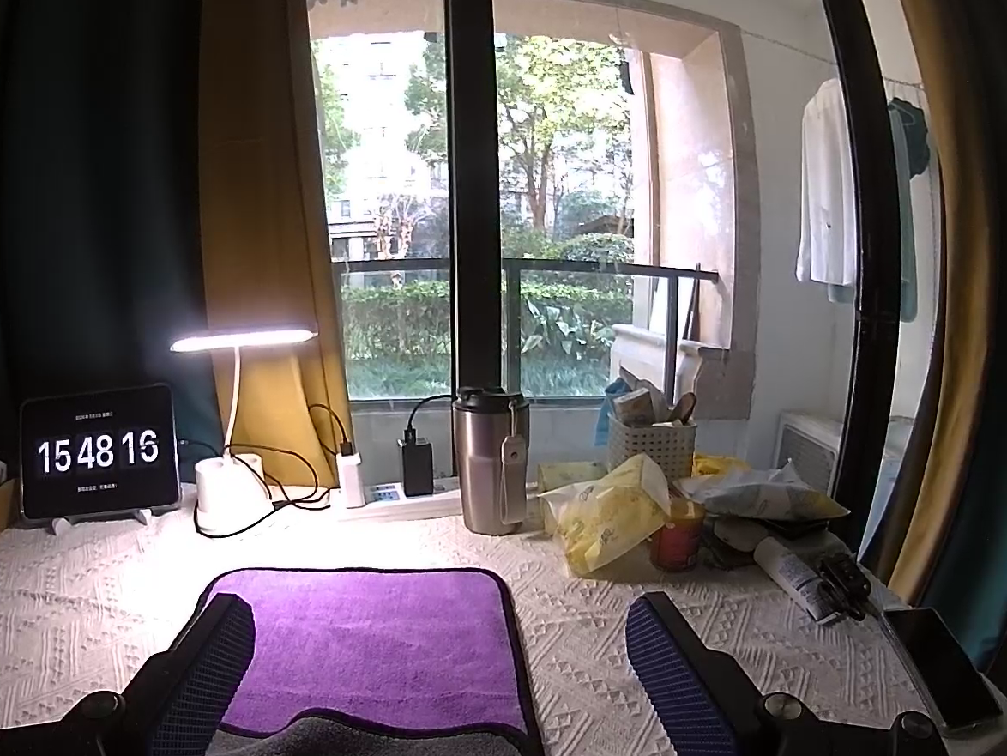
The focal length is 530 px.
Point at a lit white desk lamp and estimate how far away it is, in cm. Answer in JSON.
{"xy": [227, 501], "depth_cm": 65.5}
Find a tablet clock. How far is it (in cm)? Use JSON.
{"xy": [99, 451], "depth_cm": 64.3}
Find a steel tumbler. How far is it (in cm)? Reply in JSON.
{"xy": [489, 459], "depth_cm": 59.4}
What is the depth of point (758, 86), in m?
1.69
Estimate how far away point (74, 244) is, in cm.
59.7
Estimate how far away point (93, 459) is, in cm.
63.7
